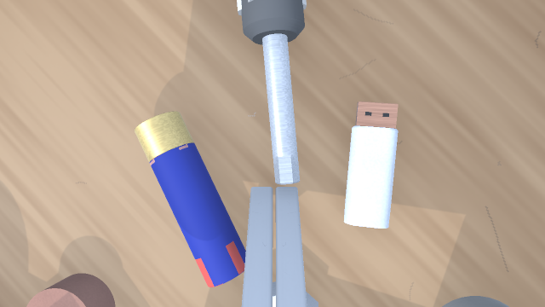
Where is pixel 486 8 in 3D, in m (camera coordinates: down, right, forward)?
(-0.053, 0.078, 0.120)

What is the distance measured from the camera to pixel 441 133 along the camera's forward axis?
0.123m

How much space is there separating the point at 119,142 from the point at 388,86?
11.2 centimetres

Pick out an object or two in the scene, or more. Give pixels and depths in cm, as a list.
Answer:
- battery (192, 197): 11.7 cm
- plug (371, 165): 11.7 cm
- screwdriver (274, 37): 11.3 cm

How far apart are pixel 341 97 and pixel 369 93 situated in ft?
0.035

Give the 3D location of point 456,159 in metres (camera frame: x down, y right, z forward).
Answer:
(0.002, 0.069, 0.123)

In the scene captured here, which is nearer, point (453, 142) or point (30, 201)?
point (453, 142)

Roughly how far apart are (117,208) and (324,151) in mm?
91

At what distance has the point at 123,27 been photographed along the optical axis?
0.450ft

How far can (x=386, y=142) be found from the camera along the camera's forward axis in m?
0.116

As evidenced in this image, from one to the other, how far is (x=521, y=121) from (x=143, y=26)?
0.151 meters

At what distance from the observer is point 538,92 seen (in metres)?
0.118

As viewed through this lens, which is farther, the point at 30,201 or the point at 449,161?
the point at 30,201

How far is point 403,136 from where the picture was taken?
0.125m

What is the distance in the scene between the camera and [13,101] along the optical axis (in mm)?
145

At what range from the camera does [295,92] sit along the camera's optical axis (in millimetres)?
129

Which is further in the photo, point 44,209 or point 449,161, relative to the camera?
point 44,209

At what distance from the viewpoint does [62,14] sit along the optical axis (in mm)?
140
